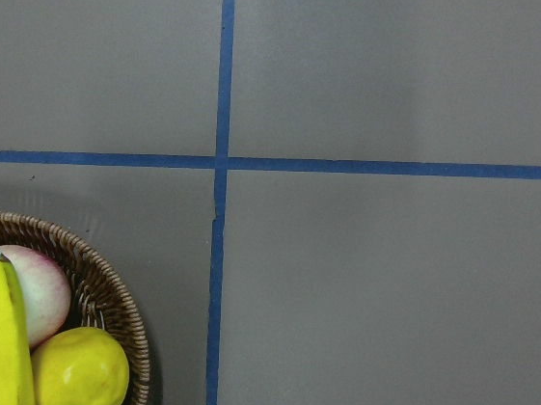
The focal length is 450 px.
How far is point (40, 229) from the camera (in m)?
0.330
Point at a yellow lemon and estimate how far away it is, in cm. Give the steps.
Pixel: (78, 380)
Edge pixels: (34, 394), (129, 386)
Apparent size = √((129 - 34)² + (394 - 386)²) = 95 px
Physical size ≈ 6.1 cm
Distance from the camera = focal length × physical size / apparent size = 450 × 6.1 / 95 = 28.9 cm
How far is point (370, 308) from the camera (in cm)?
35.5
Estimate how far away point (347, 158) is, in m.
0.354
